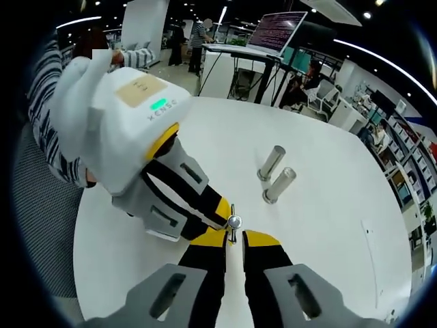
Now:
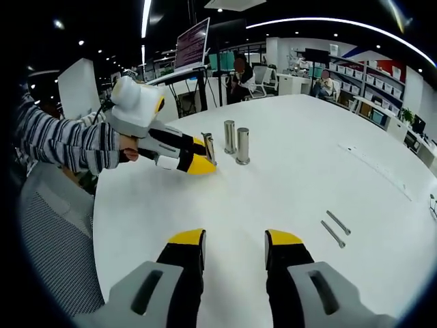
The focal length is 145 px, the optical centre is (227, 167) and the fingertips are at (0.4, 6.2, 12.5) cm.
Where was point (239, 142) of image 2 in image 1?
[279, 182]
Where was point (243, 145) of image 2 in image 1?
[280, 187]
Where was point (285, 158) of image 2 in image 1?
[310, 215]
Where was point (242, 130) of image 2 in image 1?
[288, 172]
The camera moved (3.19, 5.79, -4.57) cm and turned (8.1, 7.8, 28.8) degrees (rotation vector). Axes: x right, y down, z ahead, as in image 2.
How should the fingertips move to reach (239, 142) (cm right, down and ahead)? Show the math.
In image 1: (279, 182)
Lens distortion: small
Without the rotation = (279, 182) rotated by (-8.1, -7.8, -28.8) degrees = (265, 180)
Disparity in y = 180 − 142 = 38 px
Pixels from centre = 180 − 167 = 13 px
Depth = (focal length × move down − pixels from centre × move ahead) ÷ disparity = (145 × 5.79 − 13 × (-4.57)) ÷ 38 = (839.55 − (-59.41)) ÷ 38 = 898.96 ÷ 38 = 23.7 cm
Right of the camera = (x − centre x) × depth ÷ focal length = (239 − 227) × 23.7 ÷ 145 = 2.0 cm
Down from the camera = (y − centre y) × depth ÷ focal length = (142 − 167) × 23.7 ÷ 145 = -4.1 cm
From the fingertips = (right, down, depth) − fingertips = (2.0, -4.1, 23.7) − (0.4, 6.2, 12.5) = (1.6, -10.3, 11.2) cm
Between the fingers? no
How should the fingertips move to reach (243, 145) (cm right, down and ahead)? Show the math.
In image 1: (280, 187)
Lens distortion: small
Without the rotation = (280, 187) rotated by (-8.1, -7.8, -28.8) degrees = (268, 183)
Disparity in y = 183 − 145 = 38 px
Pixels from centre = 183 − 167 = 16 px
Depth = (focal length × move down − pixels from centre × move ahead) ÷ disparity = (145 × 5.79 − 16 × (-4.57)) ÷ 38 = (839.55 − (-73.12)) ÷ 38 = 912.67 ÷ 38 = 24.0 cm
Right of the camera = (x − centre x) × depth ÷ focal length = (243 − 227) × 24.0 ÷ 145 = 2.6 cm
Down from the camera = (y − centre y) × depth ÷ focal length = (145 − 167) × 24.0 ÷ 145 = -3.6 cm
From the fingertips = (right, down, depth) − fingertips = (2.6, -3.6, 24.0) − (0.4, 6.2, 12.5) = (2.2, -9.8, 11.5) cm
Between the fingers? no
